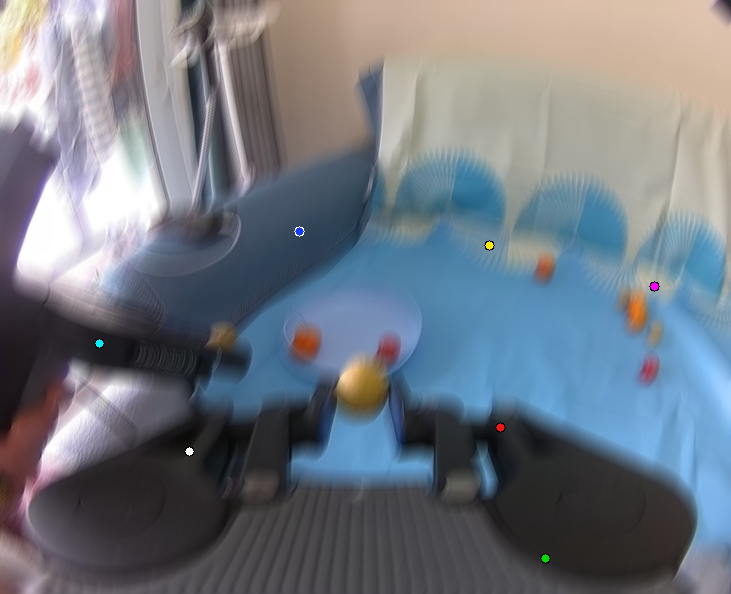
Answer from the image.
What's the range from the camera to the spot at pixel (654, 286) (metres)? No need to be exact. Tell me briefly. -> The spot at pixel (654, 286) sits 0.52 m from the camera.
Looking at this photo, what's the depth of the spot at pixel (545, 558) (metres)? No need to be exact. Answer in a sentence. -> The z-distance from the camera to the spot at pixel (545, 558) is 0.04 m.
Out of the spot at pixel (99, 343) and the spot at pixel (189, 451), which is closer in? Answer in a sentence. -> Of the spot at pixel (189, 451) and the spot at pixel (99, 343), the one nearer the lens is the spot at pixel (189, 451).
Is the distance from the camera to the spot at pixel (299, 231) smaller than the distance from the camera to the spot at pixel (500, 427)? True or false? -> false
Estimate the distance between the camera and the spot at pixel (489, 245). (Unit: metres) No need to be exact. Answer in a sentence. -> The spot at pixel (489, 245) appears at a camera distance of 0.69 m.
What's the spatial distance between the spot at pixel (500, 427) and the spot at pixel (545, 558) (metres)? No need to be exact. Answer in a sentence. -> The segment joining the spot at pixel (500, 427) and the spot at pixel (545, 558) has a length of 0.05 m.
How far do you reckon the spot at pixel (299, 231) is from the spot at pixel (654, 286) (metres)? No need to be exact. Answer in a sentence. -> A string stretched from the spot at pixel (299, 231) to the spot at pixel (654, 286) would measure 0.74 m.
